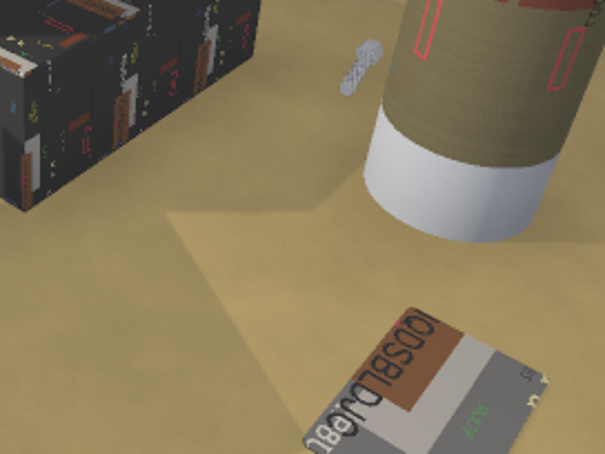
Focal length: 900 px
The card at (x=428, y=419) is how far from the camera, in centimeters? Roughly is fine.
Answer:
34 centimeters
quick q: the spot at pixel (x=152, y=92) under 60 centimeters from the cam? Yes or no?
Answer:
yes
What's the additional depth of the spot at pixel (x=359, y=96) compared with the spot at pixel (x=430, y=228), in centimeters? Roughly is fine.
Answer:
8 centimeters
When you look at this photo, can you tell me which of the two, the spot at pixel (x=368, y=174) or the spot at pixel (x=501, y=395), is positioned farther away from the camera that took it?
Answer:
the spot at pixel (x=368, y=174)
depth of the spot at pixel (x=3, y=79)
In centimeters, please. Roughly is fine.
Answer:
34 centimeters
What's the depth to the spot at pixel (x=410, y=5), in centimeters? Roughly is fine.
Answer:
39 centimeters
